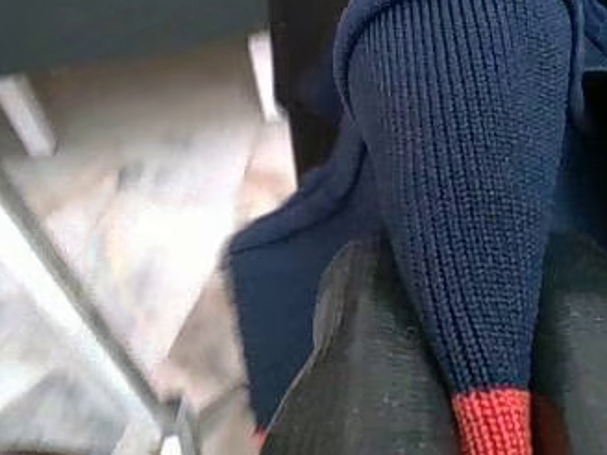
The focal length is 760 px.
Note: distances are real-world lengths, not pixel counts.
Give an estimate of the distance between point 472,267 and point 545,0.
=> about 29 millimeters
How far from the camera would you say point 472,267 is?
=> about 65 millimeters
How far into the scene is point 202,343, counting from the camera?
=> about 988 millimeters
